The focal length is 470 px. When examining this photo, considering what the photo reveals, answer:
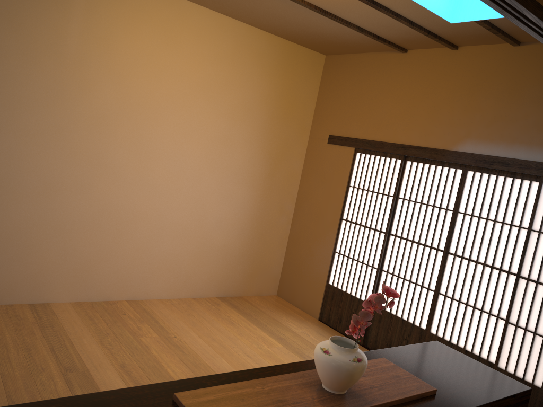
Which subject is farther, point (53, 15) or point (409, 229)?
point (409, 229)

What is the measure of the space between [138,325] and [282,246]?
2204mm

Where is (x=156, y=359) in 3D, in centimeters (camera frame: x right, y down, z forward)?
(-91, 133, 369)

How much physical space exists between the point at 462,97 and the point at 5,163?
4.02 meters

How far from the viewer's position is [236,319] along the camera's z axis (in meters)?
4.88

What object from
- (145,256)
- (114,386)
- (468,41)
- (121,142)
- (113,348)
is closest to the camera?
(114,386)

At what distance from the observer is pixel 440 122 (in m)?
4.41

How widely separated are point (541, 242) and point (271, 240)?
3.09 metres

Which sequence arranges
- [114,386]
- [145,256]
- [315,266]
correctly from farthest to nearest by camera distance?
[315,266] > [145,256] > [114,386]

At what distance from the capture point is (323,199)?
5.52 metres

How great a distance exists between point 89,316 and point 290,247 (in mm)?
2537

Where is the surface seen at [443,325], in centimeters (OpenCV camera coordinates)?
(226, 178, 618)

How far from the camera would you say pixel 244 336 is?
4483 mm

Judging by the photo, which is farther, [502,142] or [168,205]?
[168,205]

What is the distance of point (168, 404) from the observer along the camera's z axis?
1.40 meters

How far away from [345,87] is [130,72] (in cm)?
242

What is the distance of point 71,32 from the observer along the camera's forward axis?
4.05m

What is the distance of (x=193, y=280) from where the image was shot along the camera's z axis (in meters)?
5.23

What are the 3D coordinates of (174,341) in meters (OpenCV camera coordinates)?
(-0.84, 1.31, 4.08)

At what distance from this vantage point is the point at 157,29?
4.48 m

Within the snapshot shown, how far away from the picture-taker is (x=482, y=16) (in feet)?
8.87

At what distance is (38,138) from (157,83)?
120 centimetres

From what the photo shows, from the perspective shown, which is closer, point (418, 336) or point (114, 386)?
point (114, 386)
